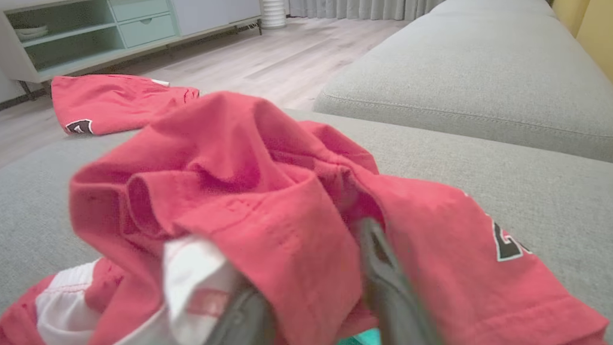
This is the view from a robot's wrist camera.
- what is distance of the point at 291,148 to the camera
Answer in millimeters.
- 123 mm
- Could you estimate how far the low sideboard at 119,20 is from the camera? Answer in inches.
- 77.4 in
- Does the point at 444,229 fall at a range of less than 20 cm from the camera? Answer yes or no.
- Yes
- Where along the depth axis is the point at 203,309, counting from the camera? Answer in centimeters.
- 7.3 cm
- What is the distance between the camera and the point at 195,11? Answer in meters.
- 2.411 m
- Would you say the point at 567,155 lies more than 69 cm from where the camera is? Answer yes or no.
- No
